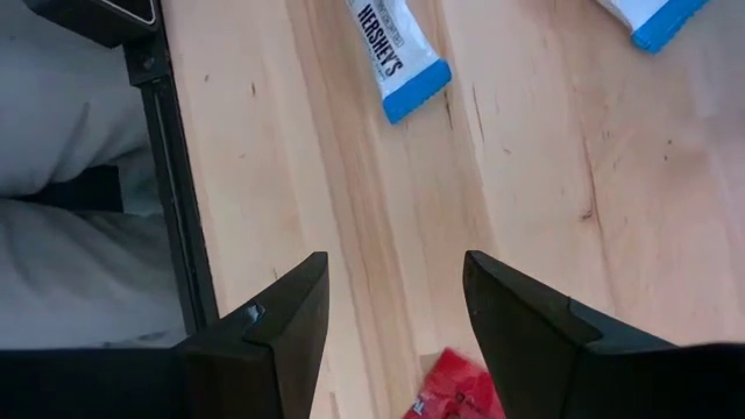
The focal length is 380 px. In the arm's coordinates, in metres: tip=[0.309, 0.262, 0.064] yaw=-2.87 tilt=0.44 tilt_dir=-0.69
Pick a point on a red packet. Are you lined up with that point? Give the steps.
Red packet: pixel (458, 391)
Where the gripper would land: (432, 248)
Gap right in the picture ≈ 0.011 m
Gap up in the picture ≈ -0.063 m
Picture right, in the arm's axes = (cos(yaw), sin(yaw)) = (cos(-2.87), sin(-2.87)) = (-0.963, -0.268)
Picture up, in the arm's axes = (-sin(yaw), cos(yaw)) = (0.268, -0.963)
Move = gap right × picture right + gap up × picture up = 0.011 × (-0.963, -0.268) + (-0.063) × (0.268, -0.963) = (-0.027, 0.058) m
New position = tip + move = (0.309, 0.262) + (-0.027, 0.058) = (0.282, 0.320) m
Distance to move = √((-0.027)² + 0.058²) = 0.064 m
Lined up (within 0.02 m)? 0.064 ≥ 0.02, so no
